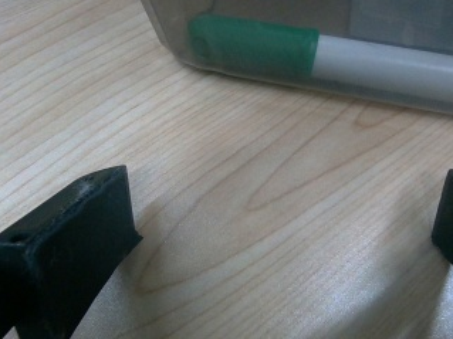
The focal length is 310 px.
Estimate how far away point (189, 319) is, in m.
0.089
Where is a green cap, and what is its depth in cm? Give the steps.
Pixel: (244, 46)
Edge pixels: (191, 38), (313, 56)
Apparent size = √((313 − 191)² + (56 − 38)²) = 123 px
Physical size ≈ 4.2 cm
Depth = focal length × physical size ÷ apparent size = 310 × 4.2 ÷ 123 = 10.6 cm
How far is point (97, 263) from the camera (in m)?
0.068
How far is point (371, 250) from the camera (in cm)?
9.8
